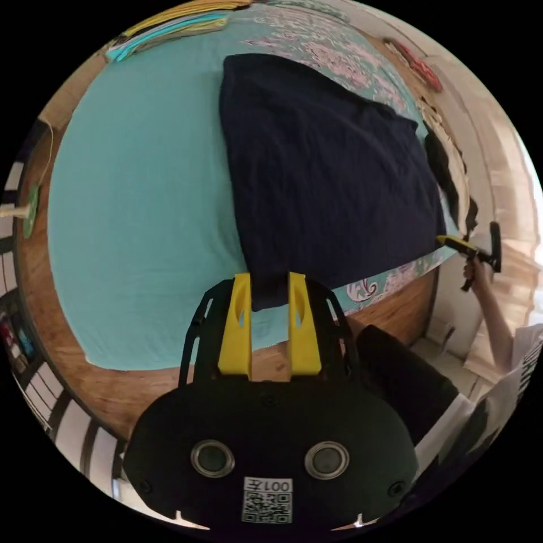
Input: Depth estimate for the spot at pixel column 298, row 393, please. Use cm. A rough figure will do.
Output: I'd estimate 5 cm.
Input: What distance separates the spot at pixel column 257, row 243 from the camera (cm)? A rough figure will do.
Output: Somewhere near 15 cm.
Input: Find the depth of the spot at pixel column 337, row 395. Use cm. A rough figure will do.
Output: Depth: 5 cm.
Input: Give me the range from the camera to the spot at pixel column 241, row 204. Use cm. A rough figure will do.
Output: The depth is 14 cm.
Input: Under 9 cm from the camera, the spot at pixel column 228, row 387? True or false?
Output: true
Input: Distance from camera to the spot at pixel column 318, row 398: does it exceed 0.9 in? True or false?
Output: true
